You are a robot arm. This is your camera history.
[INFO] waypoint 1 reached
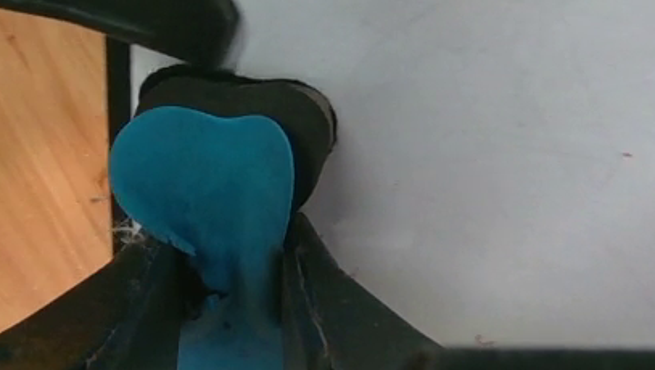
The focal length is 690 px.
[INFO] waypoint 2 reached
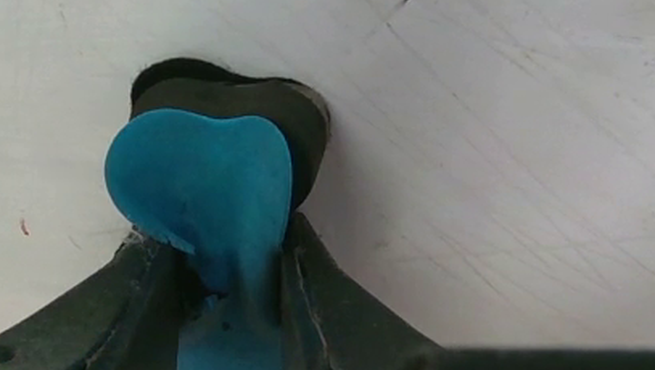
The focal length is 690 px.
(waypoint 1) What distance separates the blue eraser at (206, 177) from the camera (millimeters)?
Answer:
114
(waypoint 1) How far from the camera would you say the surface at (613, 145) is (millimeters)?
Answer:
123
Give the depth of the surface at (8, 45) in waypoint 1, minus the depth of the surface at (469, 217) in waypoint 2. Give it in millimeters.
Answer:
143
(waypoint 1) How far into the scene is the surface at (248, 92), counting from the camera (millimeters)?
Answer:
119
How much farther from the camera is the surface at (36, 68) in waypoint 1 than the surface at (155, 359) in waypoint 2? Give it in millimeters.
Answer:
176
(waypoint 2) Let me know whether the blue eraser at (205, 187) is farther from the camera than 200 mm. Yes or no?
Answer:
No.
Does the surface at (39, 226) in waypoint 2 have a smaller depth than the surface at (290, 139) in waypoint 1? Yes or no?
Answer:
No.
